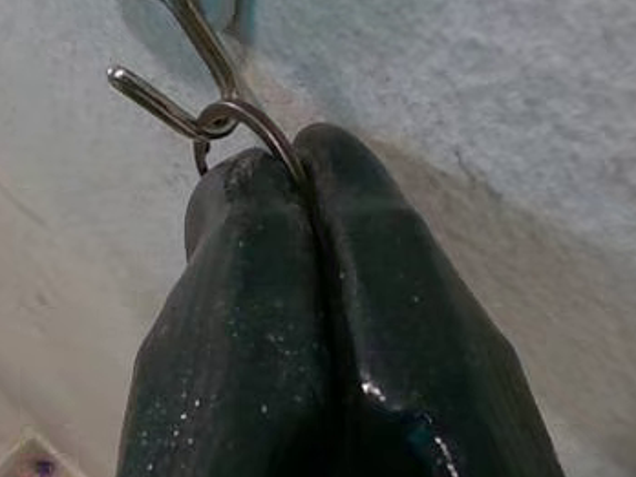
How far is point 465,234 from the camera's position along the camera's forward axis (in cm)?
11.3

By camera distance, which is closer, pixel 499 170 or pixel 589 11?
pixel 589 11

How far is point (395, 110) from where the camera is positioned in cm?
10.2

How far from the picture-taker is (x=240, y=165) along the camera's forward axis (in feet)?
0.34

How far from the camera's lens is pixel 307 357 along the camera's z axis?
6.3cm

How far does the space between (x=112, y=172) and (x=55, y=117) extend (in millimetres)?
23

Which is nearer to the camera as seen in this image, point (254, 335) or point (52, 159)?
point (254, 335)

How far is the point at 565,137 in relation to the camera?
0.09 meters

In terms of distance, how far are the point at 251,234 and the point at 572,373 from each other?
6.6 cm

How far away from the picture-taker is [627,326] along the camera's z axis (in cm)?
10.5

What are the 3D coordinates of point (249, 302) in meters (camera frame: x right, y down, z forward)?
(-0.006, 0.005, 0.065)

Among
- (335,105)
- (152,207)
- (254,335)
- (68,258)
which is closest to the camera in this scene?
(254,335)

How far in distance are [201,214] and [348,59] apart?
0.03 metres

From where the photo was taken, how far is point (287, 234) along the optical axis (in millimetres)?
80

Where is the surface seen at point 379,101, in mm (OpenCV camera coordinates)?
(8, -19, 103)

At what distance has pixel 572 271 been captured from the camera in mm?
104

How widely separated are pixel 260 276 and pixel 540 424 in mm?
28
